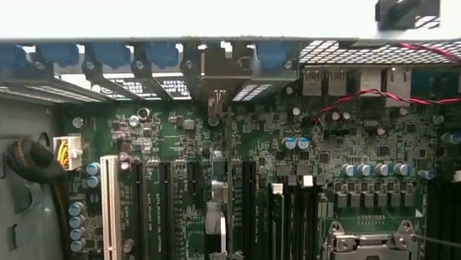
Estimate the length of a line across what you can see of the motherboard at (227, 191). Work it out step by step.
Real span ≈ 27.3 cm
Opposite edges: (69, 183), (426, 202)
Span in pixels = √((426 − 69)² + (202 − 183)²) = 358 px
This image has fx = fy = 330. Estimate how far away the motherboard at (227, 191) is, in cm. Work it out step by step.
Distance = focal length × real span ÷ span in pixels = 330 × 27.3 ÷ 358 = 25.2 cm
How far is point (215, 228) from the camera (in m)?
0.179
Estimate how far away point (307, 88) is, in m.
0.232
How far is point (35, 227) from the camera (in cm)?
21.7
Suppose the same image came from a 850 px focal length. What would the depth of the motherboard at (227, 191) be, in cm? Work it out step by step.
Distance = focal length × real span ÷ span in pixels = 850 × 27.3 ÷ 358 = 64.8 cm
